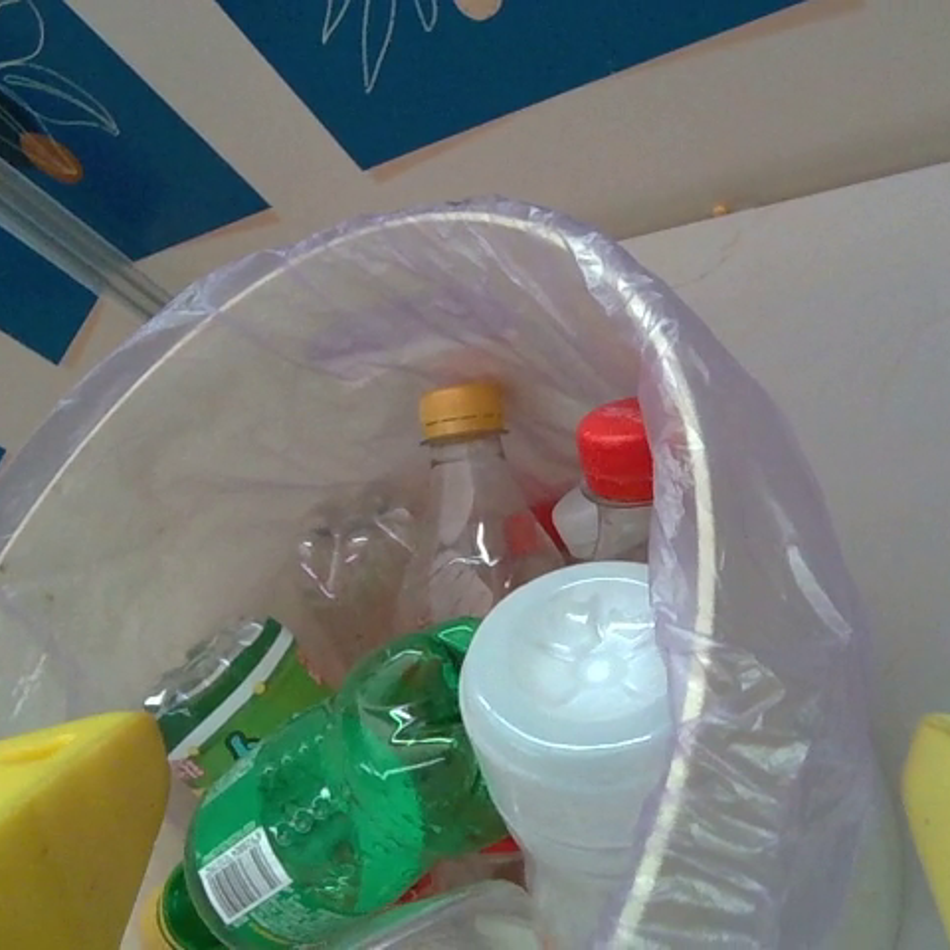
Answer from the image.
end effector tip to the red-capped bottle at (x=614, y=452) distance ... 11.3 centimetres
gripper translation to the green-labelled bottle at (x=321, y=792) ... left by 5.6 centimetres, then down by 9.6 centimetres, then forward by 7.7 centimetres
closer to fingertips, the gold-capped bottle at (x=460, y=410) vs the pale lilac bag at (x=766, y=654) ... the pale lilac bag
the white bottle at (x=569, y=673) depth value ... 14.7 centimetres
the white bottle at (x=569, y=673) lateral offset from the gripper axis ... right by 0.7 centimetres
